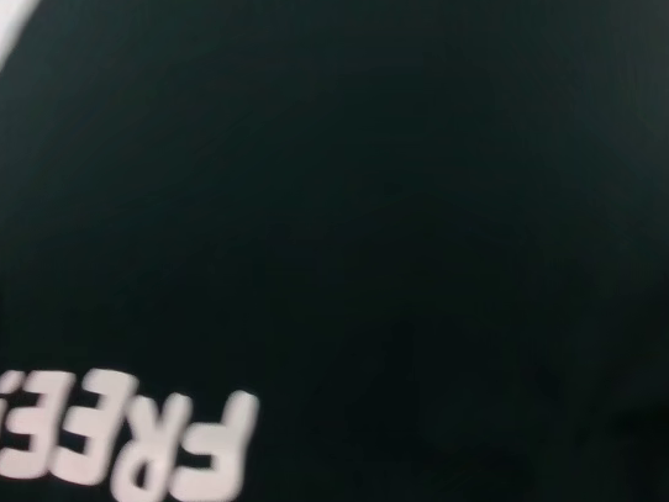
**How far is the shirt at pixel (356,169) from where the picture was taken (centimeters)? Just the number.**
36.2

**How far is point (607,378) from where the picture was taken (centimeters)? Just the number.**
25.4

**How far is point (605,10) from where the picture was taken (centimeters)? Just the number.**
33.7

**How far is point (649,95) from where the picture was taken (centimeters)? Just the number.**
30.3

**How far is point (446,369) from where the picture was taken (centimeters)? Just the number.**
28.6

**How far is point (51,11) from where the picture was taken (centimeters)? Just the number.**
61.1

